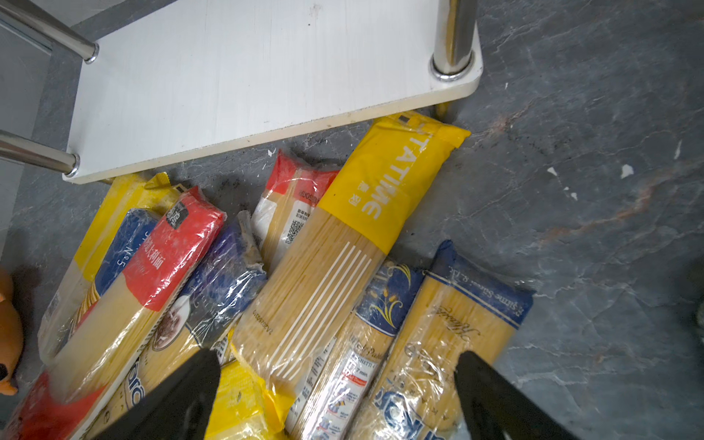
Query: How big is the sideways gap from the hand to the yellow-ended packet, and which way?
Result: 0.3 in to the right
